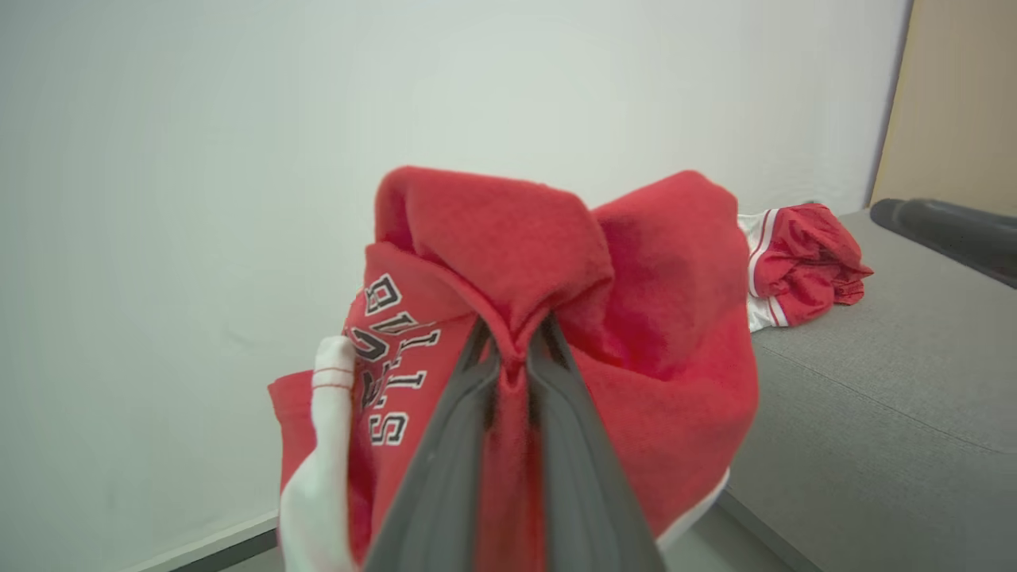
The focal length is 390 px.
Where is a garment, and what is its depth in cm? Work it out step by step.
Pixel: (806, 268)
Opposite edges: (798, 206), (813, 318)
Size in the image = sqrt((813 - 798)**2 + (318 - 206)**2) = 113 px
Physical size ~ 14.5 cm
Distance from the camera = focal length * physical size / size in the image = 390 * 14.5 / 113 = 50.0 cm
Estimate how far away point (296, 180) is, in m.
0.473
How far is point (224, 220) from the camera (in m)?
0.446
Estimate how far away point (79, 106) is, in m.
0.354
